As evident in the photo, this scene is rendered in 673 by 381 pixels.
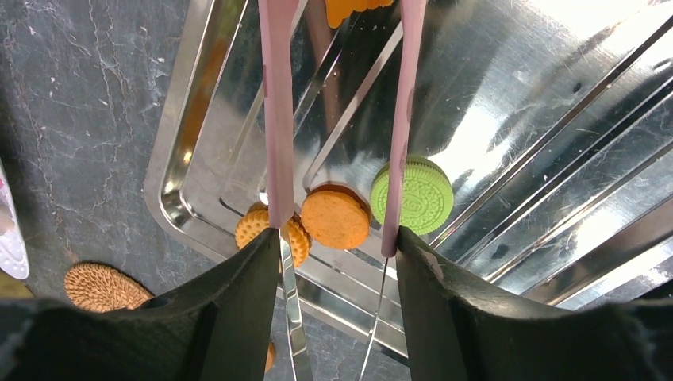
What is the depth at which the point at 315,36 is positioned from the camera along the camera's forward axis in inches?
6.28

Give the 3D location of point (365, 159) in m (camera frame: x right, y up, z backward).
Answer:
(0.013, 0.018, -0.188)

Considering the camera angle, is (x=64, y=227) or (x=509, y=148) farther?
(x=64, y=227)

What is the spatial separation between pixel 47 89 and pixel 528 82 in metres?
0.269

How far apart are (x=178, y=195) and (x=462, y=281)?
7.85 inches

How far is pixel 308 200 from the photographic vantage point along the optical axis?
20.2 cm

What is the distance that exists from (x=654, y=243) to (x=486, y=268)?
0.082 metres

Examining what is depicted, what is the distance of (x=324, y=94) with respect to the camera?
0.569ft

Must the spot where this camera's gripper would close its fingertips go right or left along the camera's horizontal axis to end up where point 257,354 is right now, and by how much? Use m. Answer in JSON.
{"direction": "left", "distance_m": 0.023}

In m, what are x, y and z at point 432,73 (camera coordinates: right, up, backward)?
(0.042, 0.054, -0.158)

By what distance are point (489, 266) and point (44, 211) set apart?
0.334 metres

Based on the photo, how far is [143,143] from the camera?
8.42 inches

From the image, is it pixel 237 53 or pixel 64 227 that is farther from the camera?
pixel 64 227

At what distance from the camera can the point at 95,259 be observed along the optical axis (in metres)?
0.290

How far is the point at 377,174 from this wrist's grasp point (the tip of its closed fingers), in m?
0.055

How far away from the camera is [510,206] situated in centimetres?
18.5

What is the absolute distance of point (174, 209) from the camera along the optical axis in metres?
0.231

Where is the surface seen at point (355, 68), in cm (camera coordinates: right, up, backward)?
(0.6, 5.9, -16.4)

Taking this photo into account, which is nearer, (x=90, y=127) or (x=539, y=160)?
(x=539, y=160)

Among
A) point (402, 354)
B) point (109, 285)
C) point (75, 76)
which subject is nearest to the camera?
point (75, 76)

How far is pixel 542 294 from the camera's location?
21.3cm

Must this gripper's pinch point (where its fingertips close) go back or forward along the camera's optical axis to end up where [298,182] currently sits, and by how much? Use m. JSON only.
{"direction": "forward", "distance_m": 0.056}

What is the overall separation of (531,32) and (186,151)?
189 mm

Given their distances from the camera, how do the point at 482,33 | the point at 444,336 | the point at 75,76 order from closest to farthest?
the point at 444,336, the point at 482,33, the point at 75,76

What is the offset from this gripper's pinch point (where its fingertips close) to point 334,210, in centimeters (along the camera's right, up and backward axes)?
(-0.2, 0.7, -5.1)

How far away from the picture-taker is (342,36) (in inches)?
6.19

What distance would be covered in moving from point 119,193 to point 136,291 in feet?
0.332
